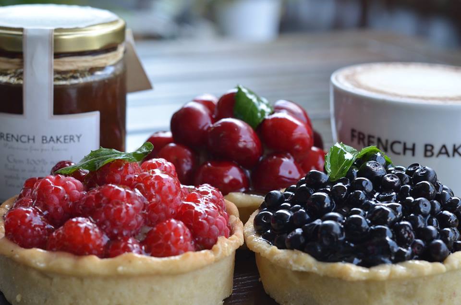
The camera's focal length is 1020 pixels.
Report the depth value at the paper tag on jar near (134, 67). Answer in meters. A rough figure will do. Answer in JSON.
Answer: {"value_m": 0.51}
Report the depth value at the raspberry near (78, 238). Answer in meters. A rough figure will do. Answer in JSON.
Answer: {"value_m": 0.35}
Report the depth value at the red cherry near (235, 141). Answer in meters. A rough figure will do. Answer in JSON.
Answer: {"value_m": 0.42}
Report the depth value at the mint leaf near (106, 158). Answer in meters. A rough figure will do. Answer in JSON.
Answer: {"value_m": 0.37}
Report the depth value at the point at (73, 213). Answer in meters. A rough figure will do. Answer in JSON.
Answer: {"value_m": 0.36}
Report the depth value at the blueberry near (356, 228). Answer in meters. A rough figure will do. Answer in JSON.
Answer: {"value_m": 0.35}
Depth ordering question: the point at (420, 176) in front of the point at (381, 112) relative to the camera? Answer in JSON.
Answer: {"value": true}
